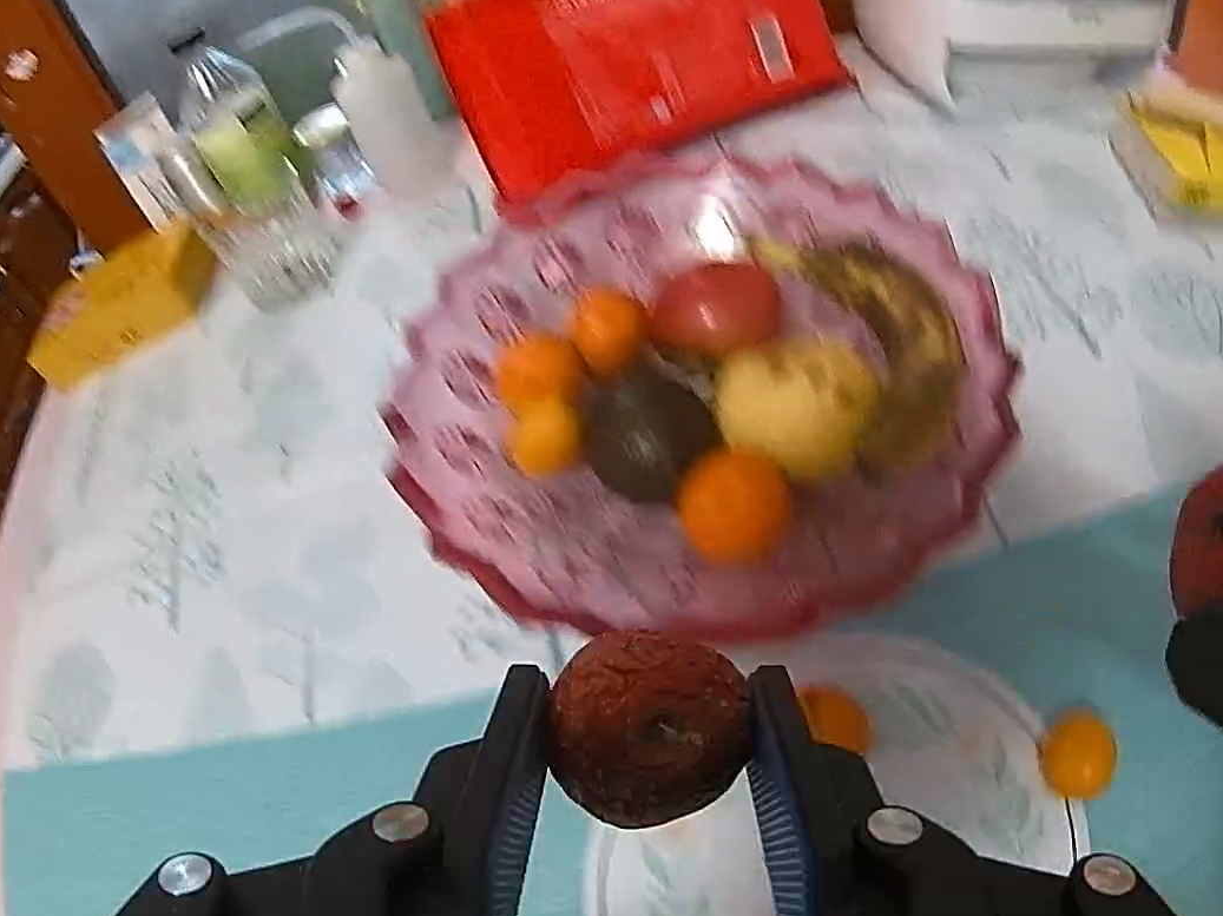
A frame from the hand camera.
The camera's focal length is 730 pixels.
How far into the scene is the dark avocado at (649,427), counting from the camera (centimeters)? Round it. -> The dark avocado at (649,427) sits about 30 centimeters away.
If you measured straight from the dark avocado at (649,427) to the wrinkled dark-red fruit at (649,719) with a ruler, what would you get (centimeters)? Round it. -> Looks like 21 centimeters.
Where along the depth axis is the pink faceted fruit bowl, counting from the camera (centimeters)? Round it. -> Looks like 30 centimeters.
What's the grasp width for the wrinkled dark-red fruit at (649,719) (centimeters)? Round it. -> Close to 3 centimeters.
